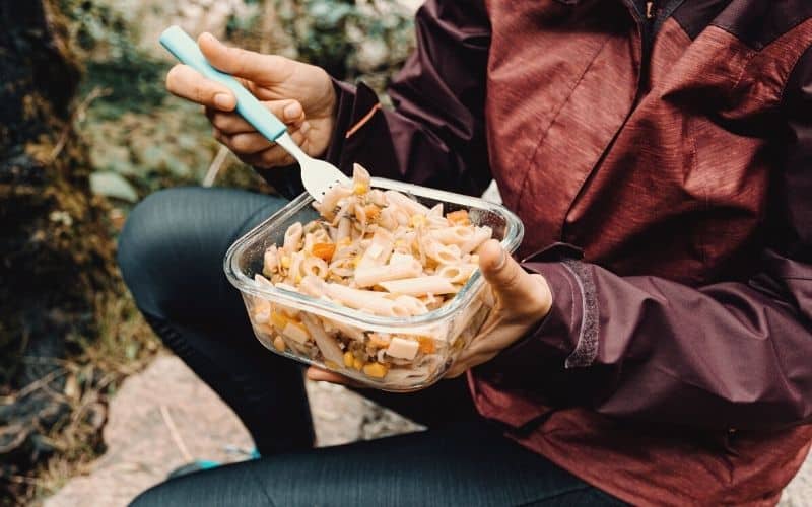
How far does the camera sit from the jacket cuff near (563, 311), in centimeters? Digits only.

73

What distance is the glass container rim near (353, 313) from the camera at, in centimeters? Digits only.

68

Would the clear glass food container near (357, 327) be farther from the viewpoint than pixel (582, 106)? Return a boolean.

False

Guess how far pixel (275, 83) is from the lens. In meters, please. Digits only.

0.87

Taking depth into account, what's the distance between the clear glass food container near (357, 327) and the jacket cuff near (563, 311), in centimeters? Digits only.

13

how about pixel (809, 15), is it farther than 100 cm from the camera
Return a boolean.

False

